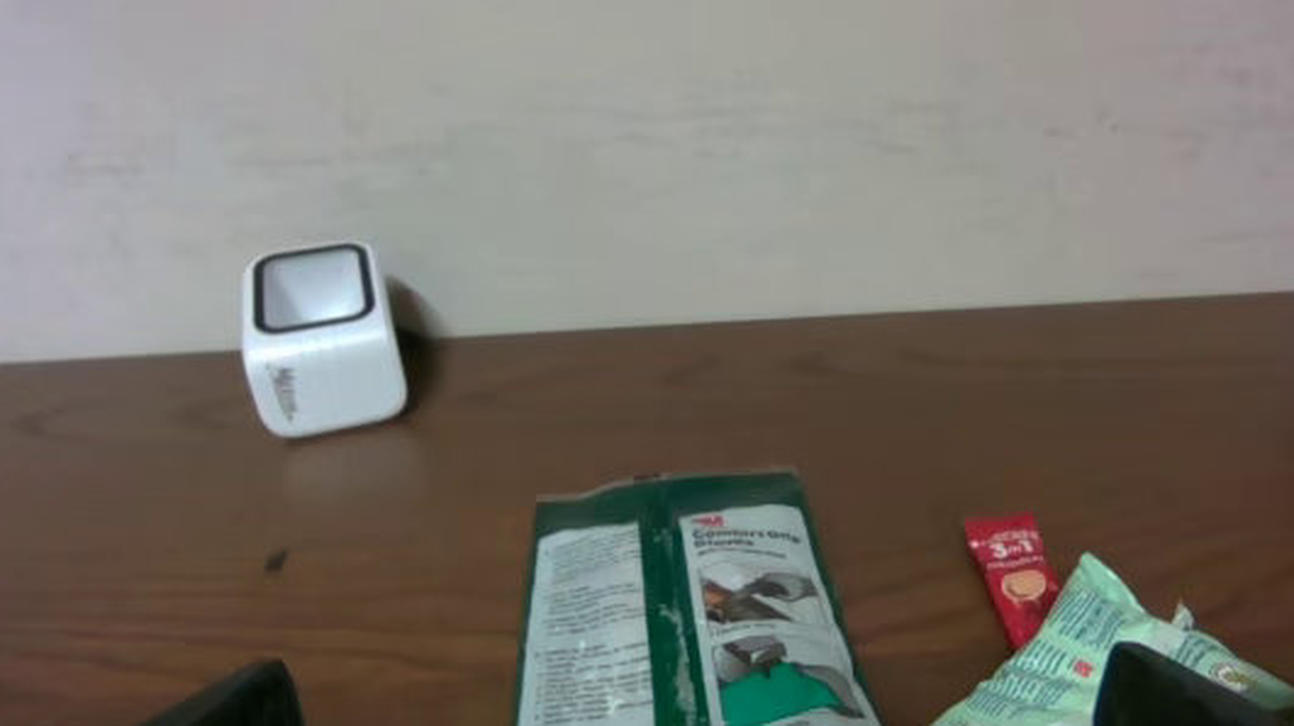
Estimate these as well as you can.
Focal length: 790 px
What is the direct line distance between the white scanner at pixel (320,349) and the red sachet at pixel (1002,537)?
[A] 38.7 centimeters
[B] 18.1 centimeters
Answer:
A
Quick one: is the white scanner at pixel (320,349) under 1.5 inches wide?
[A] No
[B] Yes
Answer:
A
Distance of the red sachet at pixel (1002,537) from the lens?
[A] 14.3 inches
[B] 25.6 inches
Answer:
A
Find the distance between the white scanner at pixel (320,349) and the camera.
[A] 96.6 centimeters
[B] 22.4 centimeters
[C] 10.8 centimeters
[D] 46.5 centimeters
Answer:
D
